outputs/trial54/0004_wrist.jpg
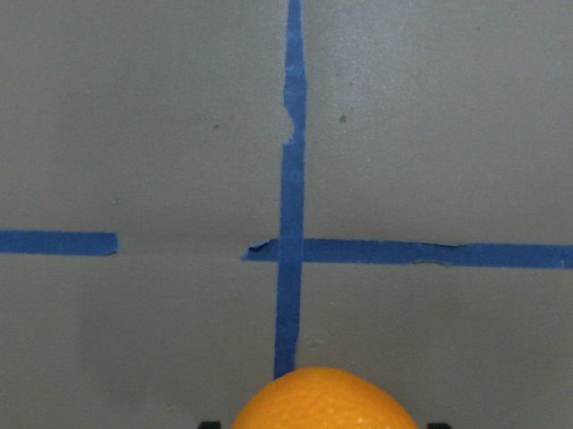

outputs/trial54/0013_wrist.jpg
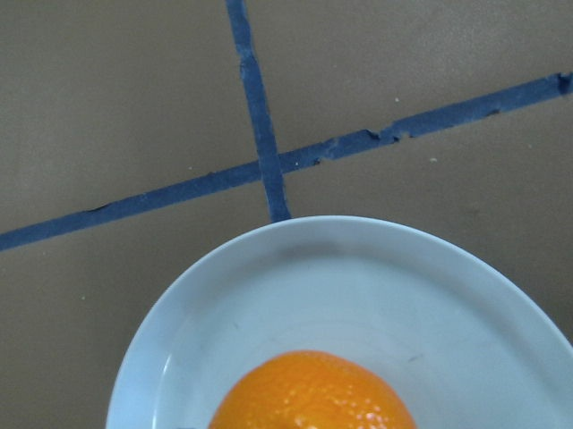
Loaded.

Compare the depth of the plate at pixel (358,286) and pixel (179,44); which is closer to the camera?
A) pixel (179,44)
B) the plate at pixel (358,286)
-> B
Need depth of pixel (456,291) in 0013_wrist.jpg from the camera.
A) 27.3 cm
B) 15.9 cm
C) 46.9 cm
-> B
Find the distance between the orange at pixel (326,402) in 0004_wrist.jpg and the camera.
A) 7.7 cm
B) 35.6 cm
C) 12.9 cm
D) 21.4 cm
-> C
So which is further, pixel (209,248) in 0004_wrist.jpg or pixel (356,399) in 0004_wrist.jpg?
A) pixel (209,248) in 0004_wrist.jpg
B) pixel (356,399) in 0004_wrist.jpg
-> A
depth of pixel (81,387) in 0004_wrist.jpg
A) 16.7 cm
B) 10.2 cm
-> A
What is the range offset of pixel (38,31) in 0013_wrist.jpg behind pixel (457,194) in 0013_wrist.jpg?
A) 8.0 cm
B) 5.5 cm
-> A
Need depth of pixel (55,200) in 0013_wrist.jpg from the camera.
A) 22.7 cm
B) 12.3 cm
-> A
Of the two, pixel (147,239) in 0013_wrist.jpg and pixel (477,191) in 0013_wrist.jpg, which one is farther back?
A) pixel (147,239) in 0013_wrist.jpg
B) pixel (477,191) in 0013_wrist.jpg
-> A
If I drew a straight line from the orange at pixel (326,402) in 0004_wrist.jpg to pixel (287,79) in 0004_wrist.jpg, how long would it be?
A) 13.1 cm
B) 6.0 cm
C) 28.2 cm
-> A
